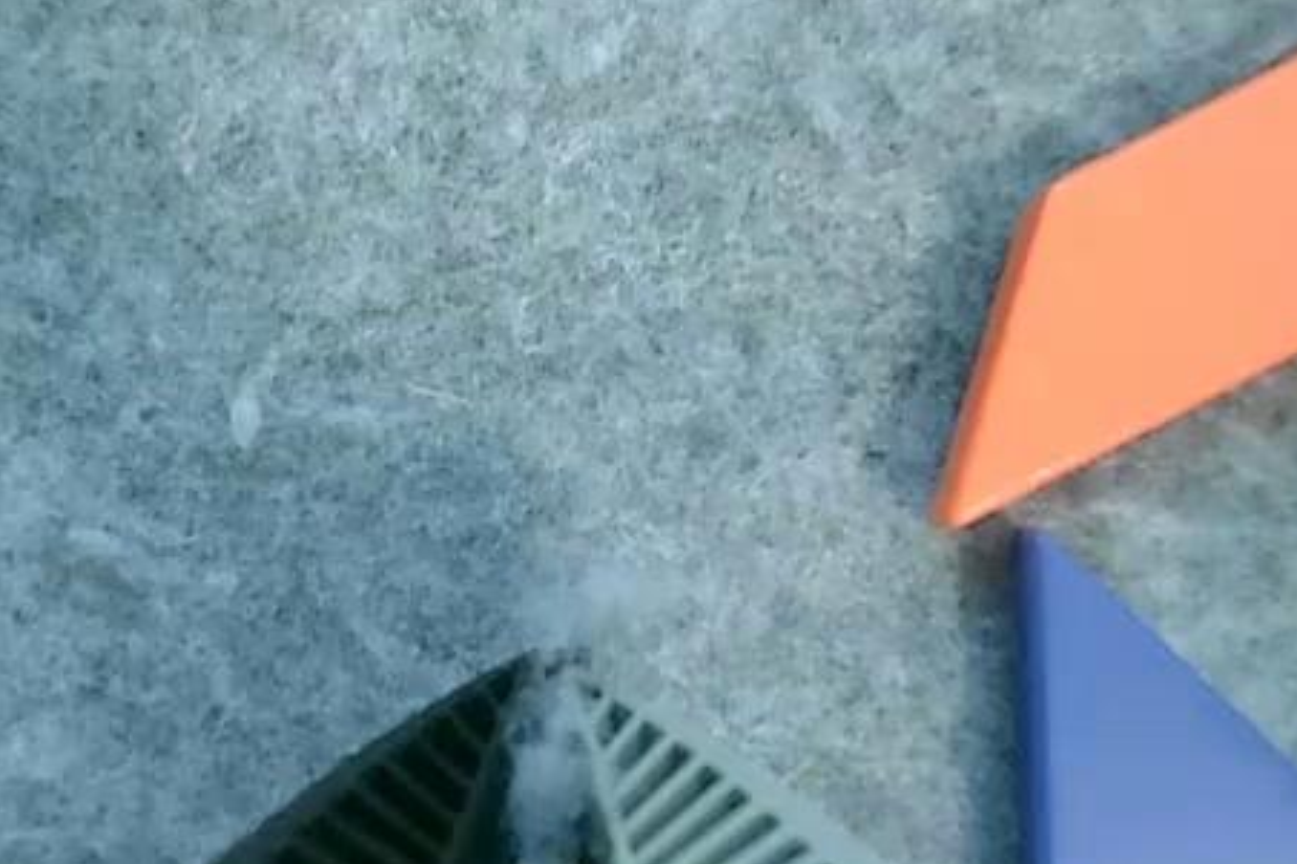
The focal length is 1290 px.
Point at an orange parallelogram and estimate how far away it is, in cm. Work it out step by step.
Position in the image: (1258, 225)
Opposite edges: (1157, 131), (1277, 363)
Span in pixels = √((1277 − 1157)² + (363 − 131)²) = 261 px
Real span ≈ 2.4 cm
Distance from the camera = focal length × real span / span in pixels = 1290 × 2.4 / 261 = 11.9 cm
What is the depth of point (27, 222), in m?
0.14
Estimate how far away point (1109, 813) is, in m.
0.12
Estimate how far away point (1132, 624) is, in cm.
12.0
